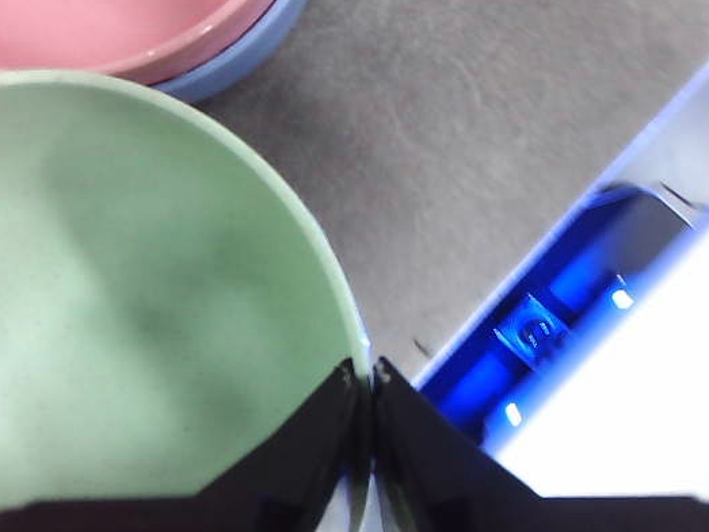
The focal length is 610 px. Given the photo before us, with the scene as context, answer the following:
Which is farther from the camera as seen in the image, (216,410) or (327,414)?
(216,410)

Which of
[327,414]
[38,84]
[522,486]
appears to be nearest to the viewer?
[522,486]

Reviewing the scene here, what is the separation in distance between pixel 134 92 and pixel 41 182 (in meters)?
0.044

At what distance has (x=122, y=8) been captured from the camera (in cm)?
24.9

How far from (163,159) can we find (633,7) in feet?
0.704

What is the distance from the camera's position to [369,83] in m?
0.264

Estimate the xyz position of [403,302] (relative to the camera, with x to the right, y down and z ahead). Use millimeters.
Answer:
(21, 16, 260)

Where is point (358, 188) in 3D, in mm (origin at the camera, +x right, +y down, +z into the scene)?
(2, -33, 262)

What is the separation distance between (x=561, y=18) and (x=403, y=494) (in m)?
0.234

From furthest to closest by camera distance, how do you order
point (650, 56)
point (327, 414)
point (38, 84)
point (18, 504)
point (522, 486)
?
point (650, 56), point (18, 504), point (38, 84), point (327, 414), point (522, 486)

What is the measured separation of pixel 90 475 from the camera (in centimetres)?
17.1

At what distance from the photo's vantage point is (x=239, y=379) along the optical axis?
170 mm

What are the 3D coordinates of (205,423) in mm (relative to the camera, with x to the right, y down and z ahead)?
(-42, 44, 174)

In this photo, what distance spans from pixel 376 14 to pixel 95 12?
0.113 m

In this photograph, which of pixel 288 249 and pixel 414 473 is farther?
pixel 288 249

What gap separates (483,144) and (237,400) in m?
0.153

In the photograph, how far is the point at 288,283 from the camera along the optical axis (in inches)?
6.14

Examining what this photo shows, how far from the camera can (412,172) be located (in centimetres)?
26.1

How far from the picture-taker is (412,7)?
0.263 m

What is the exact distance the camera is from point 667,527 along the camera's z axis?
0.177 ft

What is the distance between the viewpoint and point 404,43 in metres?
0.263

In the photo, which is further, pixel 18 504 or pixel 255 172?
pixel 18 504

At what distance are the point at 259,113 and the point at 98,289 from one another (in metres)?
0.121
